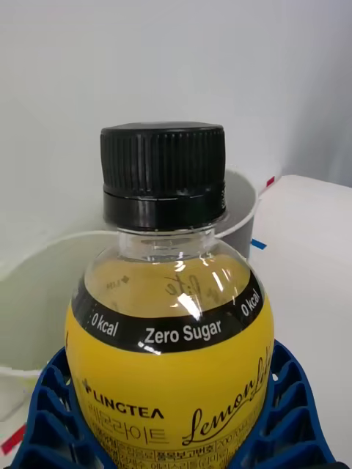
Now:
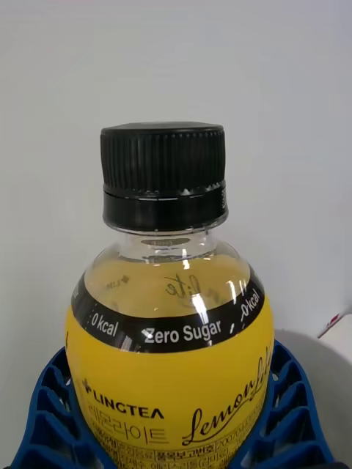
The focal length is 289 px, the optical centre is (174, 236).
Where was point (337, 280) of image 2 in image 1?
[248, 131]
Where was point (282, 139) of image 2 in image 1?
out of view
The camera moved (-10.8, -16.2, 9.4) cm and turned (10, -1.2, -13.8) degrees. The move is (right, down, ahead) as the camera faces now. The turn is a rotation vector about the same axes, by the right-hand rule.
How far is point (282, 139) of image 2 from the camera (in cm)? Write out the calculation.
Match in image 1: out of view, so can't triangulate
Estimated depth ≈ 33.7 cm
